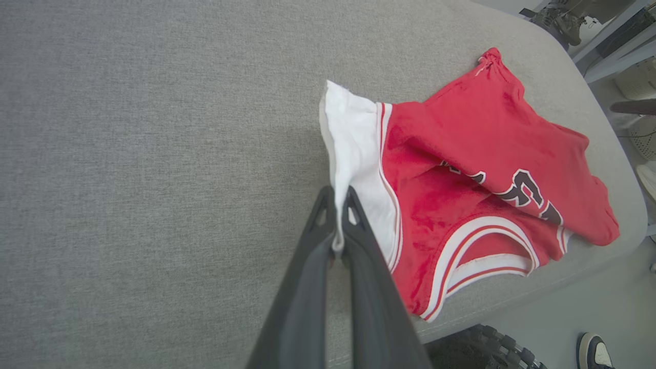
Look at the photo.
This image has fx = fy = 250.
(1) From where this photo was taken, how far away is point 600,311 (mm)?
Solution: About 720 mm.
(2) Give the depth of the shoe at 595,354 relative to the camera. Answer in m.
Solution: About 0.631 m.
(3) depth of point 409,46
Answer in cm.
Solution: About 31.0 cm.
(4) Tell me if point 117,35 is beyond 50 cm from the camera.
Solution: No.
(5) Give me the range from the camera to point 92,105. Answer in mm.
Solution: About 176 mm.
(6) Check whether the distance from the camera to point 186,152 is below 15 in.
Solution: Yes.
